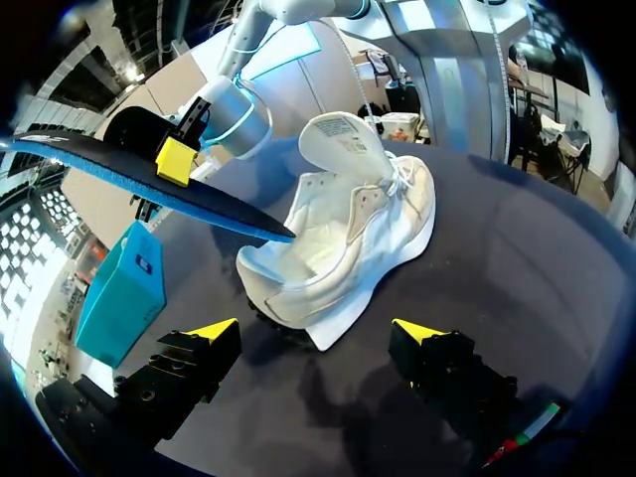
depth to the spot at (397, 260) (millimetres)	217
the spot at (280, 106) vs the spot at (263, 350) depth delta (millimetres)	1654
camera distance difference the spot at (456, 201) vs the spot at (299, 210) (millimetres)	45
